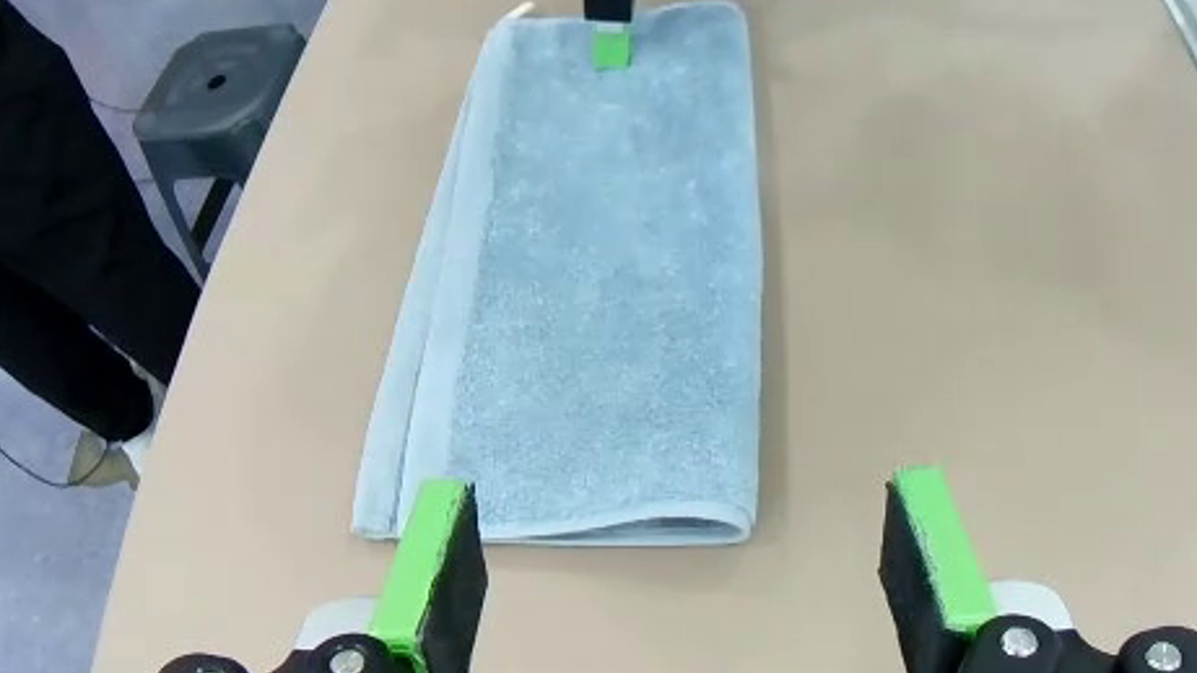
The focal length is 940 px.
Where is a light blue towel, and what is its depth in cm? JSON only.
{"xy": [572, 365], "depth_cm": 43.6}
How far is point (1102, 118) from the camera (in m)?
0.51
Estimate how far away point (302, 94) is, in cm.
58.6
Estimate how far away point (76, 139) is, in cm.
82.9
